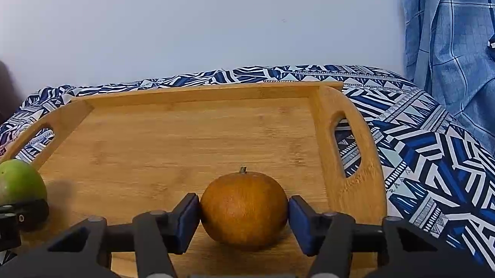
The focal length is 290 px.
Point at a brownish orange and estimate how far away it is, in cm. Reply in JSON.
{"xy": [244, 208], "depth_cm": 12.5}
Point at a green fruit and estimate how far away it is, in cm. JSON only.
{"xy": [14, 181], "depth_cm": 16.7}
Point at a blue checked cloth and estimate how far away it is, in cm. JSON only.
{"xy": [475, 21], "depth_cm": 33.9}
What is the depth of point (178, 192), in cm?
21.8
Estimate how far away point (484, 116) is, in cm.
33.0
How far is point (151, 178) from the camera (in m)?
0.233
